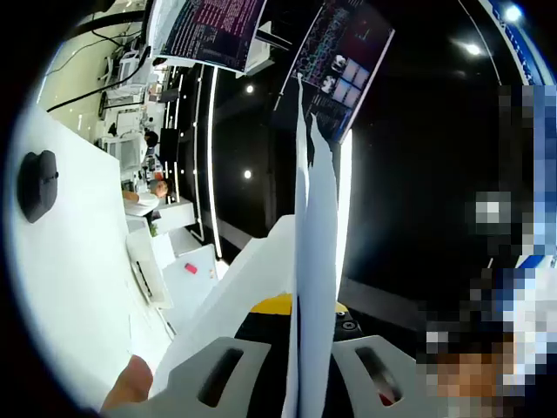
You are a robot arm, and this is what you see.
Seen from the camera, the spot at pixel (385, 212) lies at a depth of 189.6 cm.
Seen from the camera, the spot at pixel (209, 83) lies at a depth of 374.3 cm.
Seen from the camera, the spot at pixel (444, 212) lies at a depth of 144.9 cm.
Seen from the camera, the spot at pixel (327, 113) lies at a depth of 57.7 cm.
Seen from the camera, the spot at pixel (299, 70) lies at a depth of 42.8 cm.
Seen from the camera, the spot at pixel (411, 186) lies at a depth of 165.6 cm.
